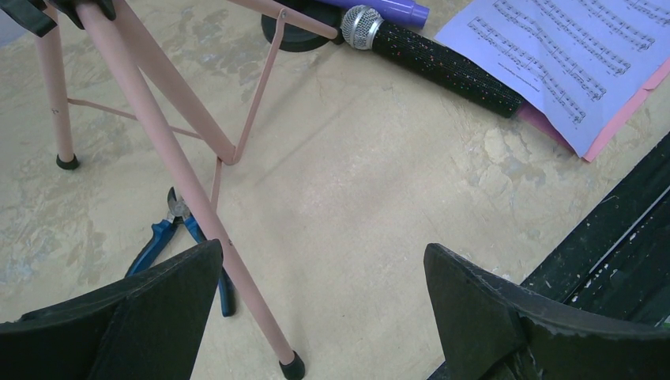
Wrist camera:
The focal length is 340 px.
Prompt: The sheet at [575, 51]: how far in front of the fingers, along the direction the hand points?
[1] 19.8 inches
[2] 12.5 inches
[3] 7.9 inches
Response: 2

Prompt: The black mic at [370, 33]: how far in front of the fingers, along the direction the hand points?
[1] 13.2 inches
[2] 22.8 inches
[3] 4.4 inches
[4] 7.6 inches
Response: 1

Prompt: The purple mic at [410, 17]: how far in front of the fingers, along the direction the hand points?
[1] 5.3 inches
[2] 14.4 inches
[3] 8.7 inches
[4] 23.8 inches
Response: 2

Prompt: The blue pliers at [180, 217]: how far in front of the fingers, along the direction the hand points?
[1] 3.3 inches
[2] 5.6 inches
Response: 2

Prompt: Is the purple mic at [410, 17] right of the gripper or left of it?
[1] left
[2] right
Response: 2

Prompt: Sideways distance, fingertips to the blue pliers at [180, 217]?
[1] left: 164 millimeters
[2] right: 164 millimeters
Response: 1

